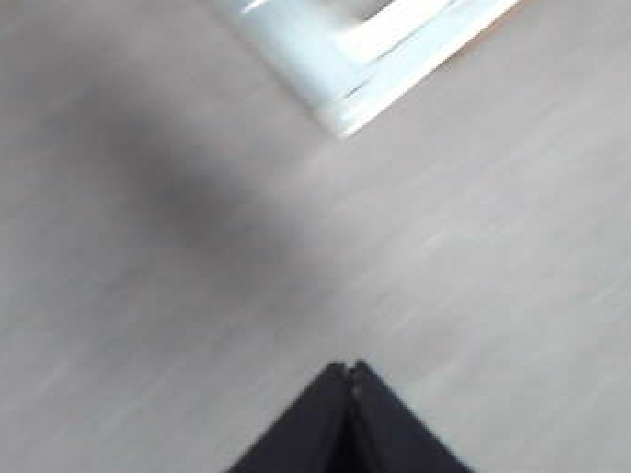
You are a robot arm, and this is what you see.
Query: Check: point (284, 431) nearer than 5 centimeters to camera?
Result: no
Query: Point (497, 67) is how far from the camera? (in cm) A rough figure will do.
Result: 45 centimeters
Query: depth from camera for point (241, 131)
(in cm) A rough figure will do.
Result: 44 centimeters
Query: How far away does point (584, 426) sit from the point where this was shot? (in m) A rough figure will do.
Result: 0.38 meters
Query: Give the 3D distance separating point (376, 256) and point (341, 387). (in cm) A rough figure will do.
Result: 30 centimeters
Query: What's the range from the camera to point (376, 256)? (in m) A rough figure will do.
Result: 0.42 meters
